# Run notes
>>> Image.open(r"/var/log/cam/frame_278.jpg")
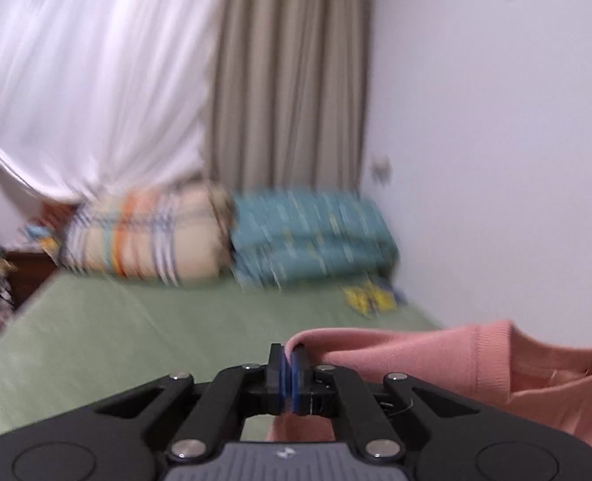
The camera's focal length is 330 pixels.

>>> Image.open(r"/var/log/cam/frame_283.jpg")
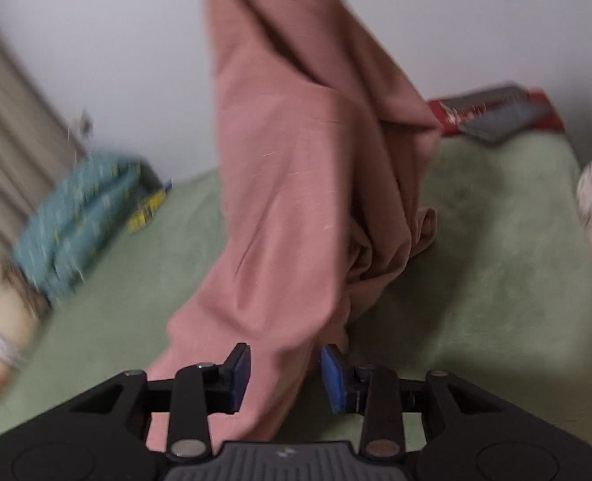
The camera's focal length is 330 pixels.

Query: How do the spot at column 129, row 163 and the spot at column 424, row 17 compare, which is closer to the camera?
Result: The spot at column 424, row 17.
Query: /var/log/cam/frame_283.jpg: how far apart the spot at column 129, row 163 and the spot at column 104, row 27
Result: ~2.0 ft.
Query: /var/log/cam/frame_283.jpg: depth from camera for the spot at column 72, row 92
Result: ~3.9 ft.
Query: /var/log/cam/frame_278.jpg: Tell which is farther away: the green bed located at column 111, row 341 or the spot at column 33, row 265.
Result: The spot at column 33, row 265.
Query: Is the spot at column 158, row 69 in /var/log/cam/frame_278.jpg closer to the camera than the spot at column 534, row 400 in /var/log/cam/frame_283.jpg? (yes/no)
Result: No.
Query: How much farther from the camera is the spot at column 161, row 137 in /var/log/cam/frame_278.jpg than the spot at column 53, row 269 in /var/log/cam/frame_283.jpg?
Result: 1.5 ft.
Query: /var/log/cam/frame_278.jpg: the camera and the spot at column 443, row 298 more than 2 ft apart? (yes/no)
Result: Yes.
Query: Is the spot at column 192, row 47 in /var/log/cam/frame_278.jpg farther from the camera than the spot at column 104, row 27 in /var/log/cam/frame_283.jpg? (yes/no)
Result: Yes.
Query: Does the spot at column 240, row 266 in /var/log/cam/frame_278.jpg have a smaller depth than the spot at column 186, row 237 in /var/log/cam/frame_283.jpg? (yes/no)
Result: No.
